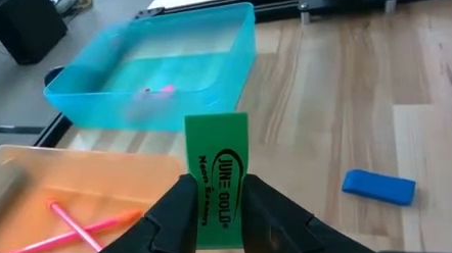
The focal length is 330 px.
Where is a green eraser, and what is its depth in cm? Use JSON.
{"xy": [218, 193], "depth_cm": 10.3}
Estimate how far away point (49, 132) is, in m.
0.453
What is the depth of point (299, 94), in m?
0.373
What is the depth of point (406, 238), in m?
0.230
